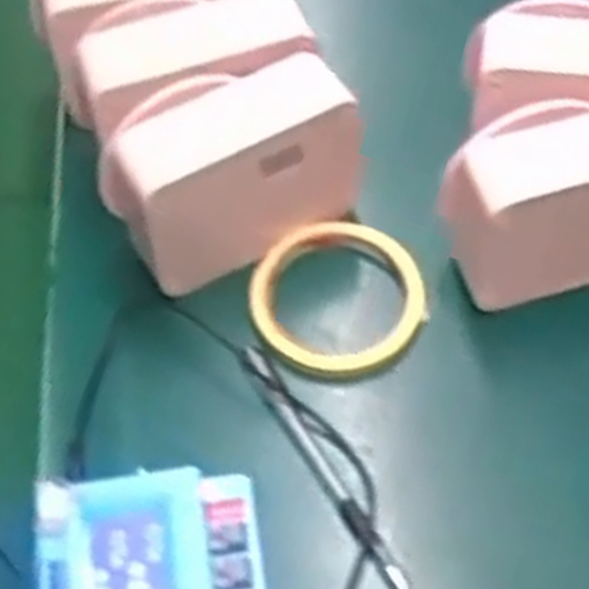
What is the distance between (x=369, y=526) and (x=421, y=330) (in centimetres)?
12.0

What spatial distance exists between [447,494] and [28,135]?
1.326ft

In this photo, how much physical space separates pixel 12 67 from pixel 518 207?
403 millimetres

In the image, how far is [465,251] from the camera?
24.61 inches

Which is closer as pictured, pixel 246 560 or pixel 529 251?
pixel 246 560

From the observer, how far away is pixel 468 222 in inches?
23.86

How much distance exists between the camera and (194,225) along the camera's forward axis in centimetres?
62.4

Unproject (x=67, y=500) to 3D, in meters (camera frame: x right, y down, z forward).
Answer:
(-0.104, 0.095, 0.548)

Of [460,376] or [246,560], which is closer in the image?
[246,560]

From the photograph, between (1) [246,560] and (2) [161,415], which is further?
(2) [161,415]

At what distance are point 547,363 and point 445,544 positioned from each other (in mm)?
125

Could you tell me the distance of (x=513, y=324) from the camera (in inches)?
25.87

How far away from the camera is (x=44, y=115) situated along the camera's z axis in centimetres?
83.0

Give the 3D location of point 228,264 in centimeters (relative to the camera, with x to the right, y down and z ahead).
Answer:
(-3.7, -1.7, 66.5)

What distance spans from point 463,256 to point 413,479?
0.121m

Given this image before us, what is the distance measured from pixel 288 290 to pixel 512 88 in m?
0.171

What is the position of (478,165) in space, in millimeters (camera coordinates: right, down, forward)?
(91, -64, 586)

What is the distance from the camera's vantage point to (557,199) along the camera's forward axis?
0.579 m

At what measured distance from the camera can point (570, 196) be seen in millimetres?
581

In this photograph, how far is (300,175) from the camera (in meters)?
0.632

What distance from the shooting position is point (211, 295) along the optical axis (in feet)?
2.122
